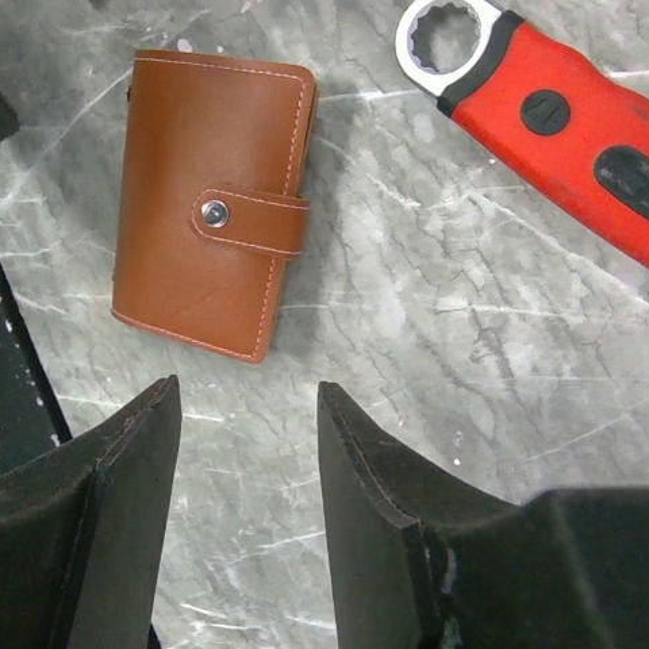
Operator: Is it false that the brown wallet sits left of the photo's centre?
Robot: no
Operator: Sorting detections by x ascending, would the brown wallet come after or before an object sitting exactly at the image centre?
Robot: before
